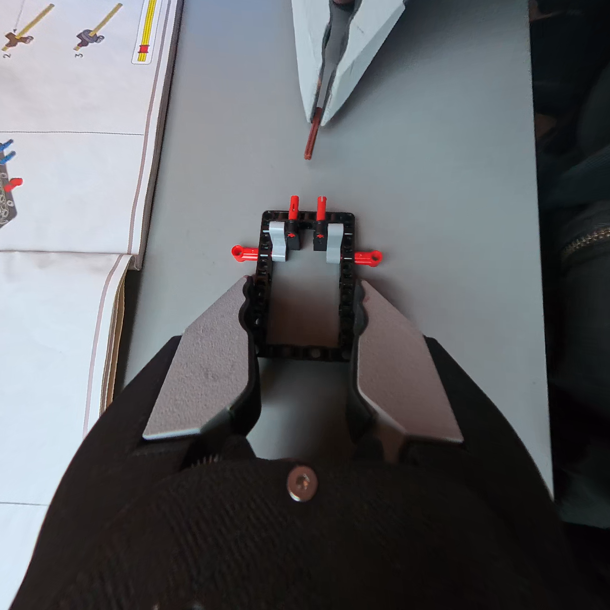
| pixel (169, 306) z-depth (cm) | 14.9 |
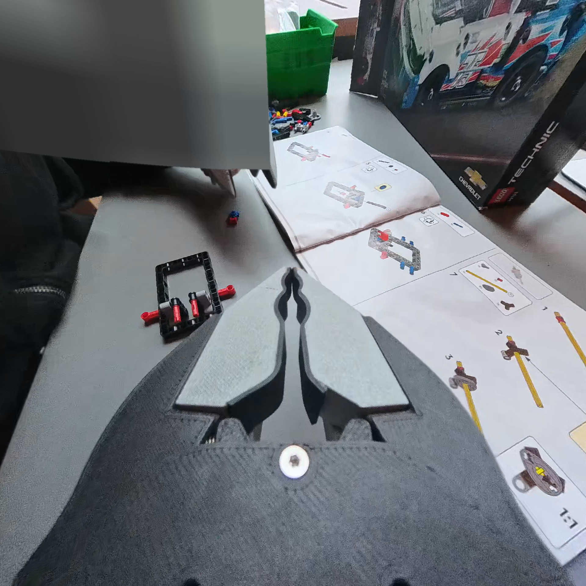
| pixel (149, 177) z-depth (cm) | 38.1 |
